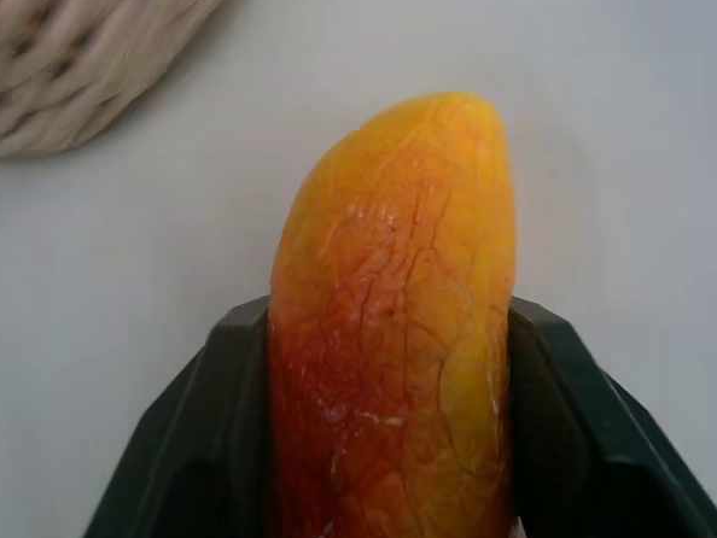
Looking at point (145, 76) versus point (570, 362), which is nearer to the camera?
point (570, 362)

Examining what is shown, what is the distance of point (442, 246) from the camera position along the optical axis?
0.069 meters

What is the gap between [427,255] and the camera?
0.068 meters

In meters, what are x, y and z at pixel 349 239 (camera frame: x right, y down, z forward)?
(-0.001, -0.004, 0.068)

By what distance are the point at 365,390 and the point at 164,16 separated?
10.6 centimetres

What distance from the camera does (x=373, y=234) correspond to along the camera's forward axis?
0.068 metres

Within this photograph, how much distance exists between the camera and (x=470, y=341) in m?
0.066

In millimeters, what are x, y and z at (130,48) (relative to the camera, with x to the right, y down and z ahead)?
(-57, -55, 116)

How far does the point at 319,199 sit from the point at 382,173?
10 millimetres

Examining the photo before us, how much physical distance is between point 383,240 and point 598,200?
60 mm

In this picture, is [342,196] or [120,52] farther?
[120,52]

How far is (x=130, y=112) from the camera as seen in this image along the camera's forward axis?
0.144 m

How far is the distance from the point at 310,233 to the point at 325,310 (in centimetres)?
1.2

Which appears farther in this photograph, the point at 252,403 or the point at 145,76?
the point at 145,76

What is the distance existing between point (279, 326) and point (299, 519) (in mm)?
27

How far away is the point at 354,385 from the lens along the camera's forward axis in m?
0.065

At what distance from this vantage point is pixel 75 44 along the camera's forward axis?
0.109 m

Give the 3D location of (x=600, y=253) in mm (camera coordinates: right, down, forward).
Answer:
(51, -3, 99)

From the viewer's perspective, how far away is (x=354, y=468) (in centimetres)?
6.4

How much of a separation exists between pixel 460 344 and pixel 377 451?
0.018 metres

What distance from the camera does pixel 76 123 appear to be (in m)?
0.127
